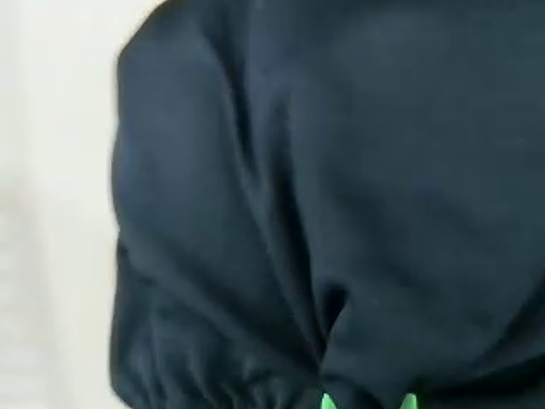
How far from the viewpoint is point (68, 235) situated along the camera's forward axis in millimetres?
302

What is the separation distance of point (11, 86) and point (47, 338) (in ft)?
0.429

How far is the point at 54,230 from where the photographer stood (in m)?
0.302

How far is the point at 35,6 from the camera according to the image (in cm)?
27.9

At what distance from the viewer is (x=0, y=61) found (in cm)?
28.8

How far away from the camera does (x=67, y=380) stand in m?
0.321

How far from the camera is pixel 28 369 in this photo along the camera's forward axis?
324mm

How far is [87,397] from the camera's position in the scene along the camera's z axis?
322 millimetres

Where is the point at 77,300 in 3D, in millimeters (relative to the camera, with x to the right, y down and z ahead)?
(-100, 47, 309)

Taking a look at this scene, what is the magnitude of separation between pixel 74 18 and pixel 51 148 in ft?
0.206

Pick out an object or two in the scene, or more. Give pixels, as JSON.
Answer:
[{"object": "black garment", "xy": [479, 199]}]

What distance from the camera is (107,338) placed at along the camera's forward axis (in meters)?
0.311

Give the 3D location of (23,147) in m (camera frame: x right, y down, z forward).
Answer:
(-0.123, -0.029, 0.295)
